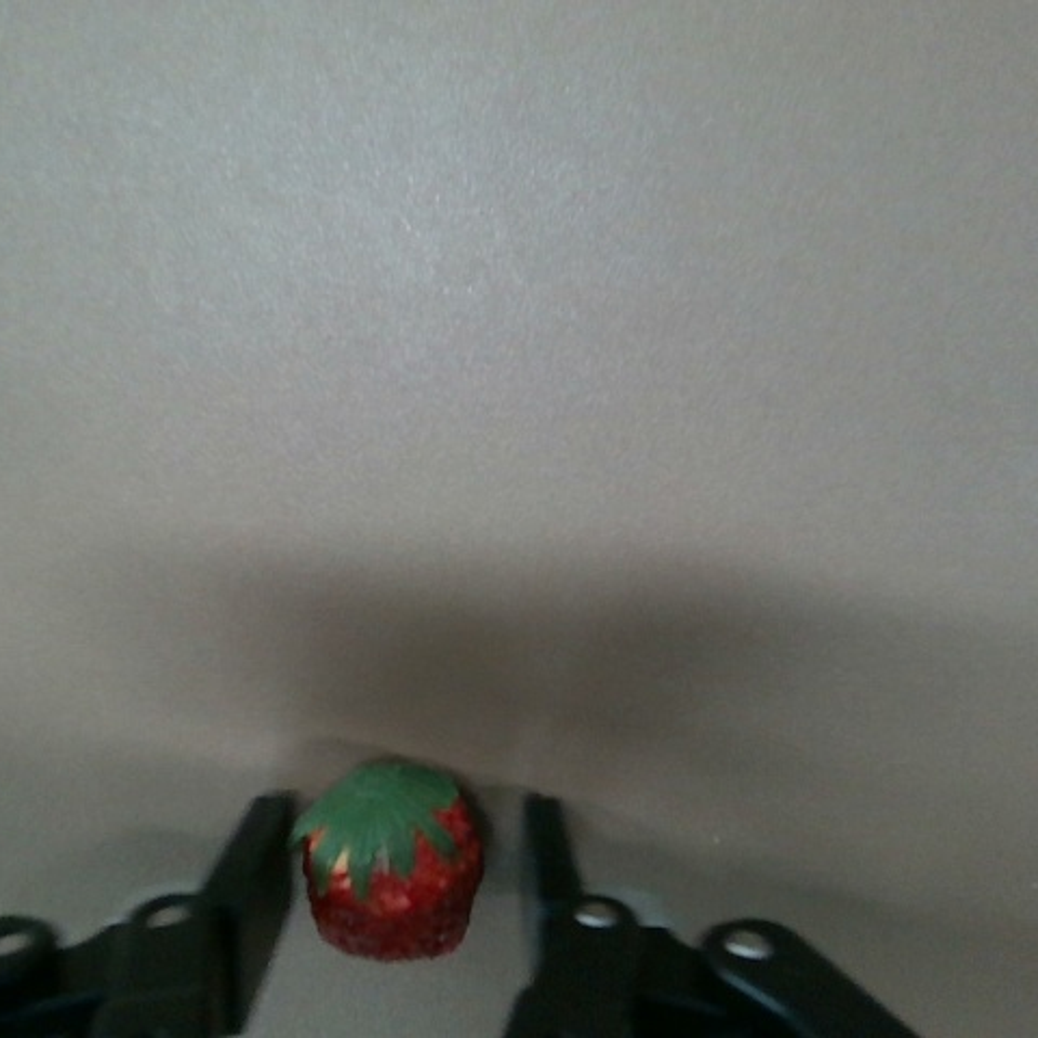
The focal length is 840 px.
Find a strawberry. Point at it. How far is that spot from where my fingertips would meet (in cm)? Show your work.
Where the fingertips would meet: at (404, 845), depth ~ 16.4 cm
Strawberry: at (394, 848), depth ~ 13.7 cm
Ahead = object depth - fingertip depth = 13.7 - 16.4 = -2.7 cm
Right of the fingertips ~ 0.0 cm
Down from the fingertips ~ -1.0 cm
Total distance = sqrt(ahead**2 + right**2 + down**2) = sqrt((-2.7)**2 + 0.0**2 + (-1.0)**2) = 2.9 cm
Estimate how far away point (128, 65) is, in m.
0.141
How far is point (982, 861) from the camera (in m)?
0.153
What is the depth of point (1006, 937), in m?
0.155
